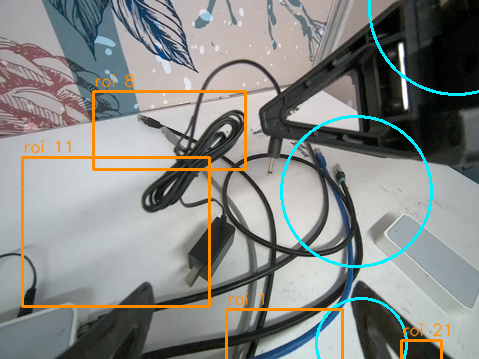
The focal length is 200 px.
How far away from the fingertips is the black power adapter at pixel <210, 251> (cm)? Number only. 11.5
